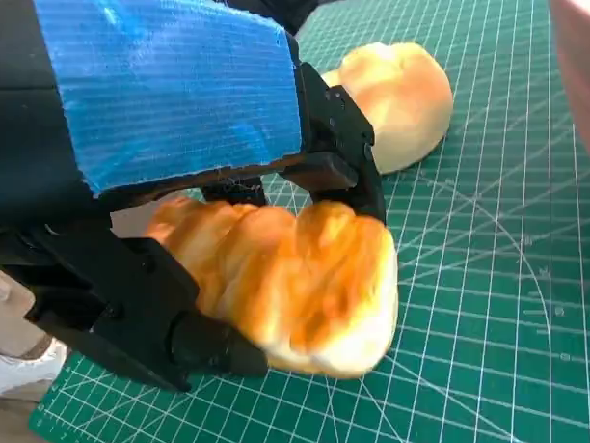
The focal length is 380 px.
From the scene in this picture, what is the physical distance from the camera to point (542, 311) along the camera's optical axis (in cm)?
12.8

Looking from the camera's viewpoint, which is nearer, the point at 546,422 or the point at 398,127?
the point at 546,422

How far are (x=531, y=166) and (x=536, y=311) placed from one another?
7.3cm

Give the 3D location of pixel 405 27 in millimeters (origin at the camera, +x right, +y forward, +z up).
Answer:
(88, 301, 155)

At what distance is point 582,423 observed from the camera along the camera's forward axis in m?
0.105

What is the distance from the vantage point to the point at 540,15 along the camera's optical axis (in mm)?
246

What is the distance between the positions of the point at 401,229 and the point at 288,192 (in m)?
0.072

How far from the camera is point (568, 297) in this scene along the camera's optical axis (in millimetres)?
128

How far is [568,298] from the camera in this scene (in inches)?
5.02

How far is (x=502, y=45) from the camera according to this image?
0.239m

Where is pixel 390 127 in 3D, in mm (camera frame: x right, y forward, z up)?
(45, 177, 44)

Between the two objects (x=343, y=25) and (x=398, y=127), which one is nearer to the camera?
(x=398, y=127)

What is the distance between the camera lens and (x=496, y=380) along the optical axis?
119mm

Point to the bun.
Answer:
[394, 98]

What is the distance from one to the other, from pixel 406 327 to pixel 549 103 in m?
0.142

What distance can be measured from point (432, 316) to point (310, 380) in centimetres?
5.2

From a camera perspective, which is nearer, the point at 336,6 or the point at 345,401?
the point at 345,401

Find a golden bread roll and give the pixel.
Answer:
(288, 282)

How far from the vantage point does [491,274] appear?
0.143 m
